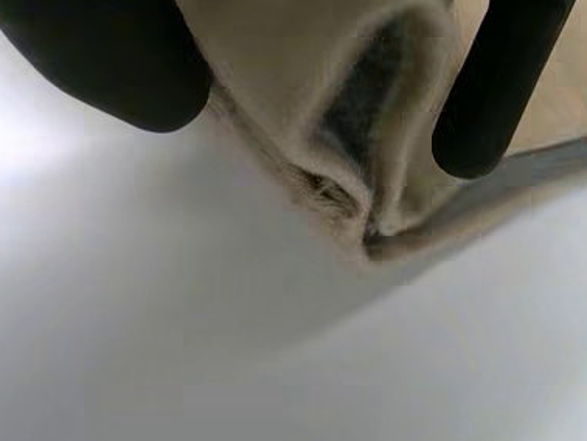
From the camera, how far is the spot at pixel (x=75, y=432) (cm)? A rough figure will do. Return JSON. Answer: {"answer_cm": 22}
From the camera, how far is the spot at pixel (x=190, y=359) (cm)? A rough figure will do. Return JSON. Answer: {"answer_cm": 23}
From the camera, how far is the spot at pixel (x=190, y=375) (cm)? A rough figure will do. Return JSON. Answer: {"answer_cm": 23}
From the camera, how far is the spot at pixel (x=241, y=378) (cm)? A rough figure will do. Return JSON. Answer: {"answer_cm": 23}
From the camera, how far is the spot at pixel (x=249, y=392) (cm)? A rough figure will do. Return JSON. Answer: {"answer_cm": 23}
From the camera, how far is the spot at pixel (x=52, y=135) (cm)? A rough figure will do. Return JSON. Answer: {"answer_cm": 23}
